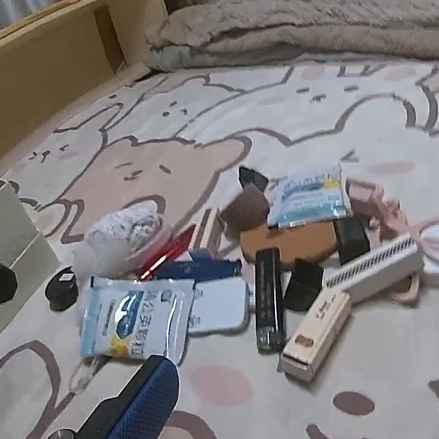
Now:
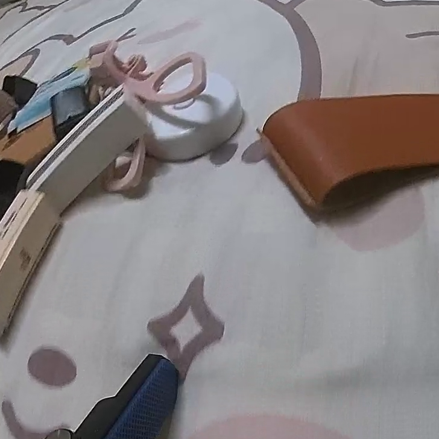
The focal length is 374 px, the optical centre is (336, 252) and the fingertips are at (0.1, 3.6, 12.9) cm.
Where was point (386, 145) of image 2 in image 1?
out of view
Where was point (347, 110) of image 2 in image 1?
out of view
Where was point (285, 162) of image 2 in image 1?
out of view
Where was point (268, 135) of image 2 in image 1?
out of view
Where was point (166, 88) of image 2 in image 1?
[428, 236]
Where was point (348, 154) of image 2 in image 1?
out of view
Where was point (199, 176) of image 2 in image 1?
out of view
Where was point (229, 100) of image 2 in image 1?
out of view
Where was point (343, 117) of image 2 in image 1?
out of view
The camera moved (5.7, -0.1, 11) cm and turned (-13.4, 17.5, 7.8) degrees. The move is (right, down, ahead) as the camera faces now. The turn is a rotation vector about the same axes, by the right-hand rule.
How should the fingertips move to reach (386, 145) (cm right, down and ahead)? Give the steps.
In image 1: out of view, so can't triangulate
Depth: about 13.7 cm
Right of the camera: about 1.9 cm
Down from the camera: about -4.1 cm
From the fingertips = (right, down, depth) - fingertips = (1.9, -4.1, 13.7) - (0.1, 3.6, 12.9) = (1.8, -7.7, 0.8) cm
Between the fingers? no
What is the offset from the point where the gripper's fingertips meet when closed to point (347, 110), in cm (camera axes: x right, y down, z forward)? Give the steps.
In image 1: out of view, so can't triangulate
Depth: about 14.5 cm
Right of the camera: about 0.4 cm
Down from the camera: about -5.8 cm
From the fingertips = (right, down, depth) - fingertips = (0.4, -5.8, 14.5) - (0.1, 3.6, 12.9) = (0.3, -9.4, 1.6) cm
Between the fingers? no
